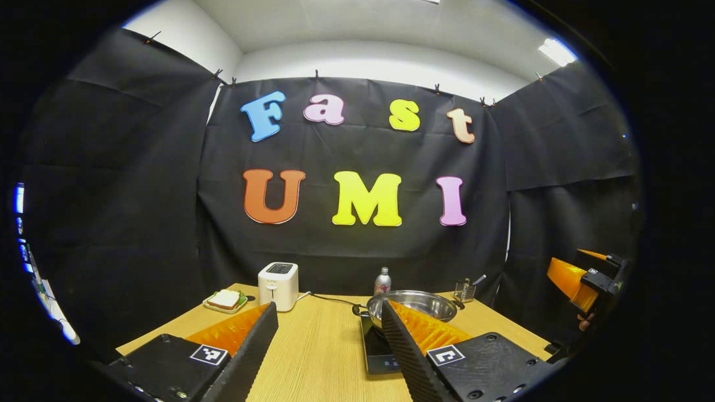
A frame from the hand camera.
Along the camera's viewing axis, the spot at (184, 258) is 72.6 cm out.
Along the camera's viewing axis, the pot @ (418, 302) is 55.5 cm out.
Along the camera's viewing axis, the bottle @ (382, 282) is 69.0 cm out.
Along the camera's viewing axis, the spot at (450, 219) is 103.2 cm out.
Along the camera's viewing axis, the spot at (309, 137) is 103.0 cm out.
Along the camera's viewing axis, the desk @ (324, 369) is 31.6 cm out.
